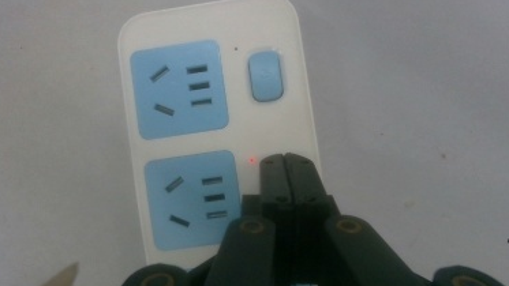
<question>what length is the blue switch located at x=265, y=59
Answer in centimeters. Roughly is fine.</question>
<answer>Best guess, 2 centimetres.</answer>
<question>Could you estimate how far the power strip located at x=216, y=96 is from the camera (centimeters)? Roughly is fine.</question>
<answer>Somewhere near 11 centimetres.</answer>
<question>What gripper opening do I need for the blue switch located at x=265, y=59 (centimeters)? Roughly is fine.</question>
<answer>Around 1 centimetre, I'd say.</answer>
